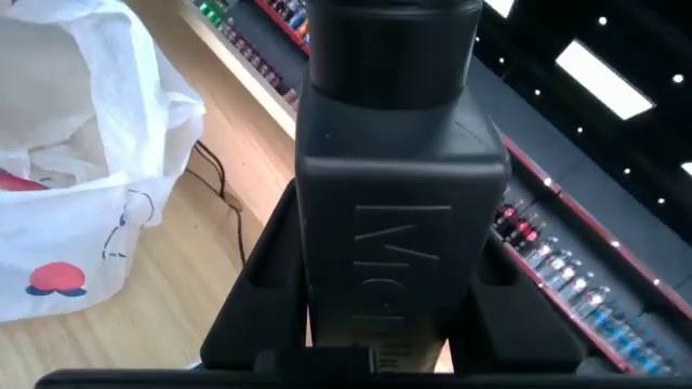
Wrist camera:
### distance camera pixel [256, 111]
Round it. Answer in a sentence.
Measured from the camera, pixel [256, 111] is 62 centimeters away.

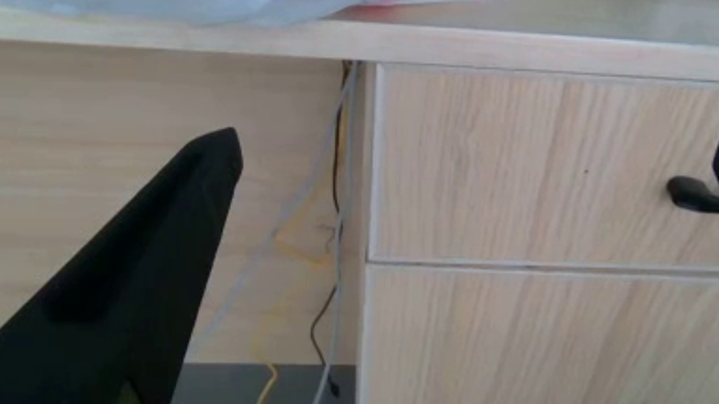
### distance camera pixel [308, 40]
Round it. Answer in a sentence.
Measured from the camera, pixel [308, 40] is 27 centimeters away.

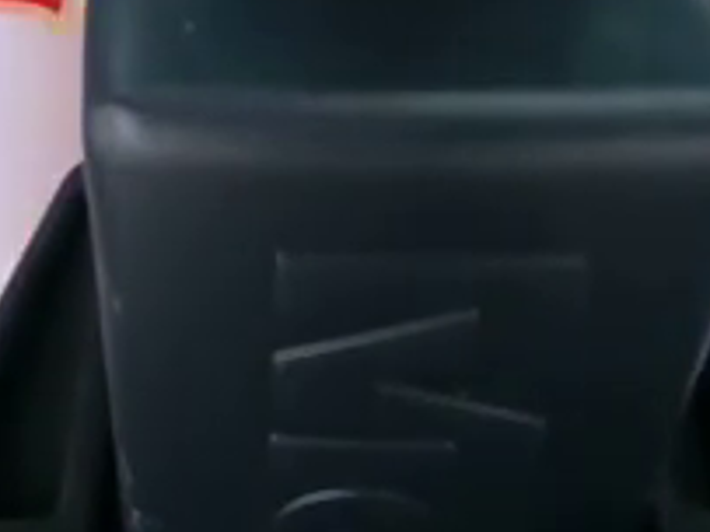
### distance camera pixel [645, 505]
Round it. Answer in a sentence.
Measured from the camera, pixel [645, 505] is 8 centimeters away.

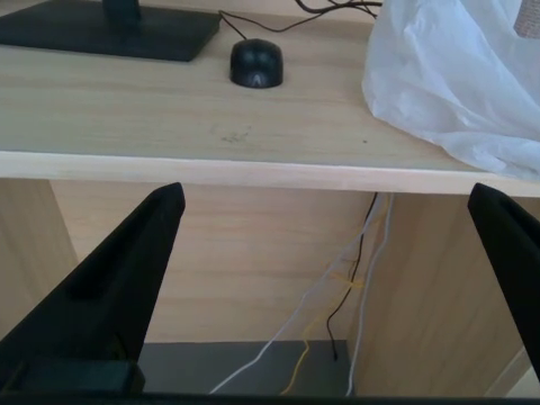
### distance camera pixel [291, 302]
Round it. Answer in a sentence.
Measured from the camera, pixel [291, 302] is 103 centimeters away.

